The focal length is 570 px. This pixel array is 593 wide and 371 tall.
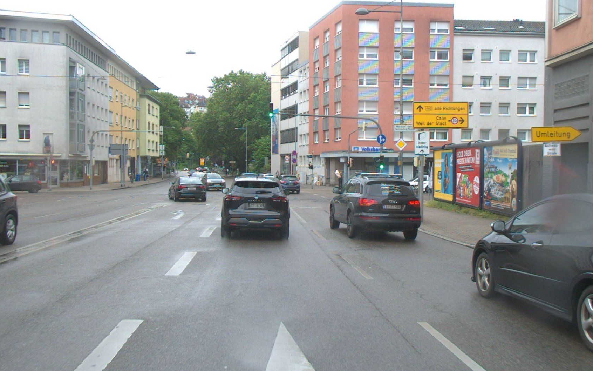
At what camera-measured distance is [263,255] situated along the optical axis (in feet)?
39.4

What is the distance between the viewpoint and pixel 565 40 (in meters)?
17.3

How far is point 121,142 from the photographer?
77.3 metres

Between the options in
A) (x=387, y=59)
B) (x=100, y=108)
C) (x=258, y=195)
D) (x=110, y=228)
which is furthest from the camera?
(x=100, y=108)

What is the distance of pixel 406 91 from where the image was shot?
200 ft

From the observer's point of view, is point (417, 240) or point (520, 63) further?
point (520, 63)

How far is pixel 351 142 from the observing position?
60900mm

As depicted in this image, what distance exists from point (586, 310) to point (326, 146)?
2378 inches

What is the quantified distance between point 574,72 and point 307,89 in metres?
58.1

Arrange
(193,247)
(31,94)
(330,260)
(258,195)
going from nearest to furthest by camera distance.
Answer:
(330,260) → (193,247) → (258,195) → (31,94)

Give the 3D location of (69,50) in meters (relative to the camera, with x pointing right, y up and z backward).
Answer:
(-22.13, 12.52, -55.06)

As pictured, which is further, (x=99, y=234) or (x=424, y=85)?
(x=424, y=85)

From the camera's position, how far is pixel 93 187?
184 ft

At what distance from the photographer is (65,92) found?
54.6m

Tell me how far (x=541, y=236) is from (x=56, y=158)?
5460 centimetres

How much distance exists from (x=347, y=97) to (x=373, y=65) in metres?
4.30

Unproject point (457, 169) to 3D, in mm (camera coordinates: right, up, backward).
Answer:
(8057, 741, -28279)

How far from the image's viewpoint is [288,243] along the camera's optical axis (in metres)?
14.2

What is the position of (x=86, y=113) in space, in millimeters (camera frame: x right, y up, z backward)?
(-21738, 7074, -58473)

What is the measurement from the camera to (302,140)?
77.9 metres

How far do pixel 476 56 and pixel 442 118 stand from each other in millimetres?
43573

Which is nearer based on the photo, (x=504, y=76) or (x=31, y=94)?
(x=31, y=94)

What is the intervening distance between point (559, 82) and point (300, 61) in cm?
6243
